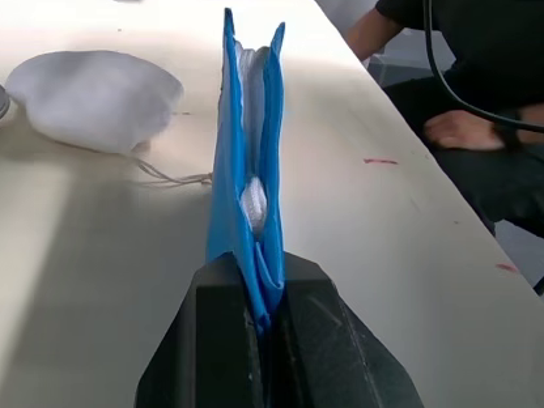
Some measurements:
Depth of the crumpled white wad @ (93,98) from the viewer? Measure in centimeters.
26.8 centimeters
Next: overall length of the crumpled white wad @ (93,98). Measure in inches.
3.6 inches
